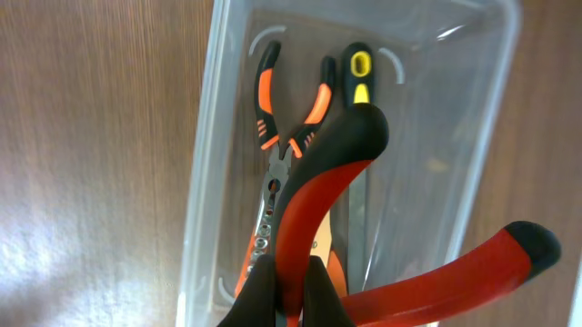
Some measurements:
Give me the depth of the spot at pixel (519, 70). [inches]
About 11.8 in.
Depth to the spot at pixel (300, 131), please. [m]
Somewhere near 0.250 m.
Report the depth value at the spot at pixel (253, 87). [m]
Estimated at 0.266 m.
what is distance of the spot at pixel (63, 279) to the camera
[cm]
About 27.3 cm from the camera.
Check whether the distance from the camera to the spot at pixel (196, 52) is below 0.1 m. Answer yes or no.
No.
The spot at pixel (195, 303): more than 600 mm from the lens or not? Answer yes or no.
No.
